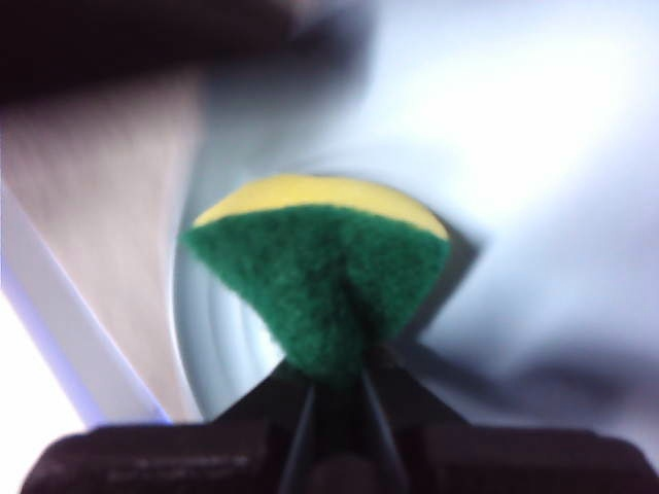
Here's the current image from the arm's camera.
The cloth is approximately 5 cm in width.
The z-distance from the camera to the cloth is 10 cm.
